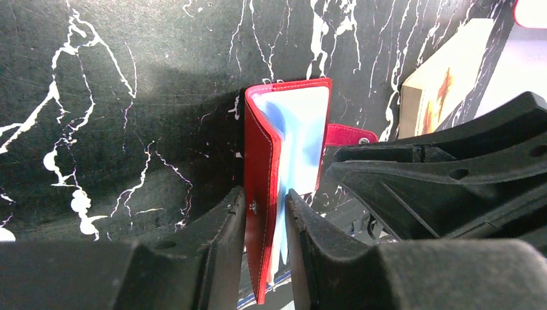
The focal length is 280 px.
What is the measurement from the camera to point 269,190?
136mm

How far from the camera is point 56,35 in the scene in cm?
11.1

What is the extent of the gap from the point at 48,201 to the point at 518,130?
249mm

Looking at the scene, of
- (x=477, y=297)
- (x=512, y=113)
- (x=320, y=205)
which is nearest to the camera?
(x=477, y=297)

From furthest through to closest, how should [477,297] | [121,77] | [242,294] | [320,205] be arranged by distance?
1. [320,205]
2. [242,294]
3. [121,77]
4. [477,297]

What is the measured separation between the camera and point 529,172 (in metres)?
0.12

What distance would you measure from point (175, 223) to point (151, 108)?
0.264ft

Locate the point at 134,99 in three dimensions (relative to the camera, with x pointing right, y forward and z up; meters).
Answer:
(-0.068, 0.140, 0.029)

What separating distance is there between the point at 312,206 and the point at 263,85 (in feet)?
0.50

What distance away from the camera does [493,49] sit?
483mm

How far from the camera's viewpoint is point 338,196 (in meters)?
0.32

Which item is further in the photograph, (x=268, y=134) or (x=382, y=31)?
(x=382, y=31)

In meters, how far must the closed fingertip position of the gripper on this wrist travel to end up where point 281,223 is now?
0.02

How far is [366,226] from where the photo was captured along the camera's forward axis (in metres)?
0.41

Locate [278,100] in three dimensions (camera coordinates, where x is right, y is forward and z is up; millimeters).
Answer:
(7, 185, 38)

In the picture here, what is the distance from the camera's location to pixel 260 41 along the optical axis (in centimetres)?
17.4

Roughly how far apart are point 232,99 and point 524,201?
0.16m

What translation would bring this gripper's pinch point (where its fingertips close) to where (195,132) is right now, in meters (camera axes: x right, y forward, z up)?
(-0.042, 0.020, 0.033)

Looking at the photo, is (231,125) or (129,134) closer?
(129,134)

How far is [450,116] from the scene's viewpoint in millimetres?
471

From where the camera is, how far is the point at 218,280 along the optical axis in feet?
0.23

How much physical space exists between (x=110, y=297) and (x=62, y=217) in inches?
5.53

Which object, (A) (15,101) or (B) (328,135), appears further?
(B) (328,135)

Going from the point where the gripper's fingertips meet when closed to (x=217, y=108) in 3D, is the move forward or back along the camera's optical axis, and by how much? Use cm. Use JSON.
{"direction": "forward", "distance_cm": 2.3}

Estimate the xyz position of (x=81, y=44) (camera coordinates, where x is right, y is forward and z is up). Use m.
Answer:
(-0.080, 0.118, 0.048)

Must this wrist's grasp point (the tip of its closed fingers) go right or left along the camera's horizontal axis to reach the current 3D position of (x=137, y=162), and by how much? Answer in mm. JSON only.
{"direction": "left", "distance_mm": 70}

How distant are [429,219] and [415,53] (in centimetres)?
21.6
